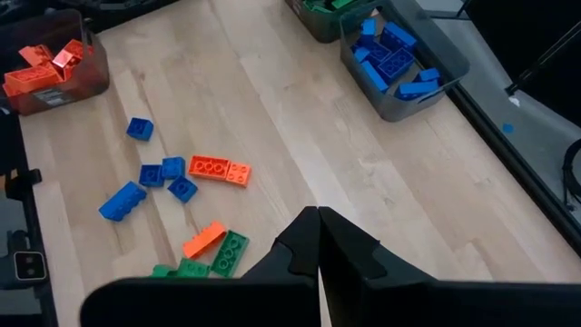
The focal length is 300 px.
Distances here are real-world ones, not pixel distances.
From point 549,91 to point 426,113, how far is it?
124.9 centimetres

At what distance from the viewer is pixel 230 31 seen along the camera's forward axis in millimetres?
600

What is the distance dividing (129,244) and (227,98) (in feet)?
0.970

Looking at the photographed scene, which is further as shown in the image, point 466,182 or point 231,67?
point 231,67

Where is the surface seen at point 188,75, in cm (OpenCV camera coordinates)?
(-20.0, -17.4, 56.6)

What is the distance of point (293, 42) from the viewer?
0.583 m

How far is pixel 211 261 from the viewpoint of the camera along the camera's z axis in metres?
0.439

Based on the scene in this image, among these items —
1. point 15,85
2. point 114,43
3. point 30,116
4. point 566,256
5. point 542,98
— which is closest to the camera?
point 566,256

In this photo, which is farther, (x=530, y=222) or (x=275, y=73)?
(x=275, y=73)

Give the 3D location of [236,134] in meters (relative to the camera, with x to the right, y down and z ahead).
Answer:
(-0.098, -0.054, 0.517)

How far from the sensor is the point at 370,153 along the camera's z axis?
495 millimetres

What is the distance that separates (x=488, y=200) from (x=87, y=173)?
2.184 ft

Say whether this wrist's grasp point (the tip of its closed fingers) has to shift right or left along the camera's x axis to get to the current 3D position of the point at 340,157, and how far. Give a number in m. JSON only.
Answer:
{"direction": "right", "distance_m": 0.071}

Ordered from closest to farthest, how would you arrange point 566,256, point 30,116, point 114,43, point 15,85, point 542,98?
1. point 566,256
2. point 15,85
3. point 30,116
4. point 114,43
5. point 542,98

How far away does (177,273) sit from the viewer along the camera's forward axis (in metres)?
0.430

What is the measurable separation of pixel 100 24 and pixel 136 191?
1.285 feet

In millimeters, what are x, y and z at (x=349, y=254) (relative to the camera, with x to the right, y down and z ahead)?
(13, 21, 68)

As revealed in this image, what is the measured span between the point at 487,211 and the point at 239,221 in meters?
0.387

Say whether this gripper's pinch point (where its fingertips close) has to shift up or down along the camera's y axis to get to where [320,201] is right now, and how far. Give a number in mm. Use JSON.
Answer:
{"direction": "down", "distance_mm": 38}

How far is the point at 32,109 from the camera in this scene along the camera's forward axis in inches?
21.26

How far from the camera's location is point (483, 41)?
154.7 centimetres

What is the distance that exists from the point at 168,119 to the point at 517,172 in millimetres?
595

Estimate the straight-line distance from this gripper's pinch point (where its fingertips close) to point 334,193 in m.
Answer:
0.370

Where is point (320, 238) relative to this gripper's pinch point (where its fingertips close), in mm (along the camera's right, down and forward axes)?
(-3, 1, -30)

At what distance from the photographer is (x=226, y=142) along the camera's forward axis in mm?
513

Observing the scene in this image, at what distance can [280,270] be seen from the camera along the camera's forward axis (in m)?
0.060
